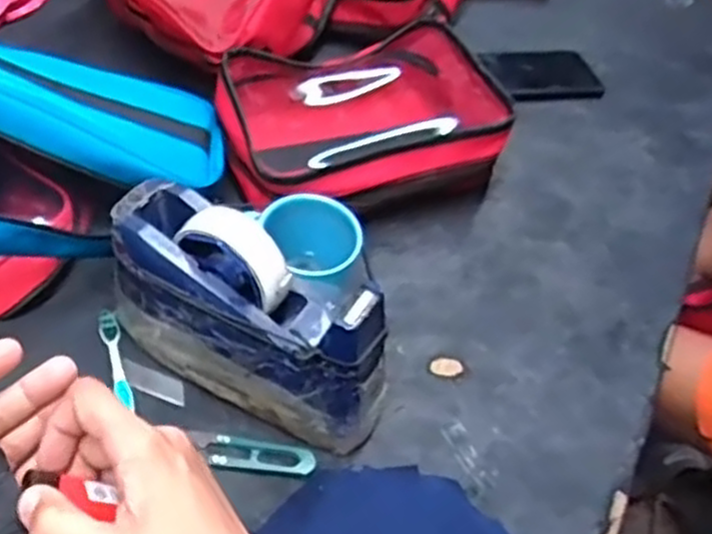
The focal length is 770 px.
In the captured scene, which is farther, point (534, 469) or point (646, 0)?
point (646, 0)

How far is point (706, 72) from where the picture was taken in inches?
36.52

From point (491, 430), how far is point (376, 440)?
86 millimetres

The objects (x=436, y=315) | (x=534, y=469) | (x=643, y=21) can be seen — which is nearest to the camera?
(x=534, y=469)

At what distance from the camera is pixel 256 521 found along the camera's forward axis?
49.0 centimetres

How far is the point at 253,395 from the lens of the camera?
52.5cm

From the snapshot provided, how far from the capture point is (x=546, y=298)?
0.669 m

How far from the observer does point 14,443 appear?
0.330m

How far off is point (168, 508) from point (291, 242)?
13.17 inches

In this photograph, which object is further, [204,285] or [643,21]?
[643,21]

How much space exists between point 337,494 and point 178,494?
0.690 feet

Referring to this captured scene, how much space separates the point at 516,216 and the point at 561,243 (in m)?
0.047

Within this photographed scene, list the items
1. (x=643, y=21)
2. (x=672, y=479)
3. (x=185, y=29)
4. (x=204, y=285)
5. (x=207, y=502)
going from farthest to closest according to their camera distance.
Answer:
(x=672, y=479), (x=643, y=21), (x=185, y=29), (x=204, y=285), (x=207, y=502)

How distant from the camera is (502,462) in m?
0.549

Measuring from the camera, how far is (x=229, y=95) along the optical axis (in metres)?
0.661

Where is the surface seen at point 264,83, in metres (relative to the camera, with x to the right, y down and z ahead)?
(-0.084, -0.167, 0.694)

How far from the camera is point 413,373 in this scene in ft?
1.955

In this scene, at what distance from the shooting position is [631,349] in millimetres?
633

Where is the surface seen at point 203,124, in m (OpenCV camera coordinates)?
(-0.138, -0.129, 0.681)

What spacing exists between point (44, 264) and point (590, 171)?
1.712 ft

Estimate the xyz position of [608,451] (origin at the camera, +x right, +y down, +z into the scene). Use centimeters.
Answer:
(17.3, 12.9, 57.0)

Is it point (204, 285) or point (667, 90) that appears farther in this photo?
point (667, 90)

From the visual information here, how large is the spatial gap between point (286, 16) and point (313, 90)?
73 mm
